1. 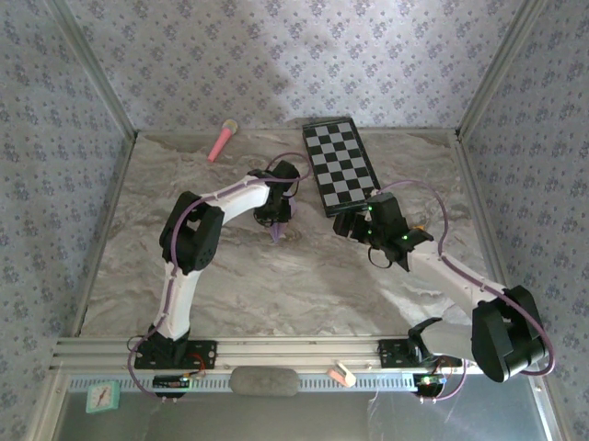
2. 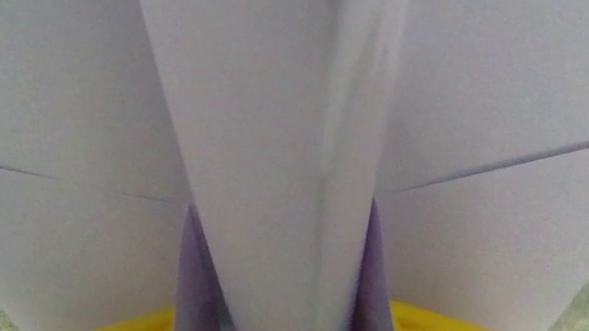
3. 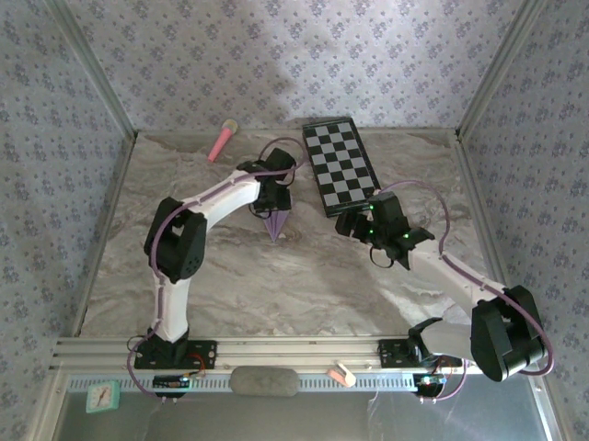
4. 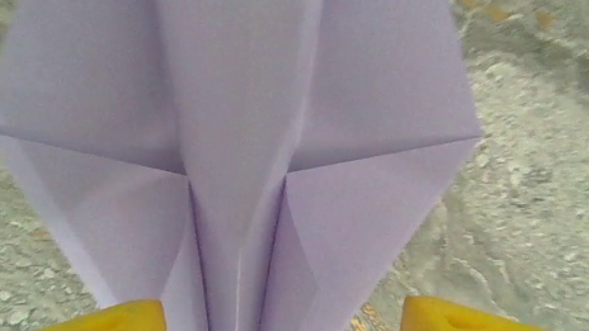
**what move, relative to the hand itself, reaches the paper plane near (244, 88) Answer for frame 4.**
8 mm left; 34 mm up; 35 mm forward

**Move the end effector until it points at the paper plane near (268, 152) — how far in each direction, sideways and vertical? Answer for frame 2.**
2 mm left; 40 mm up

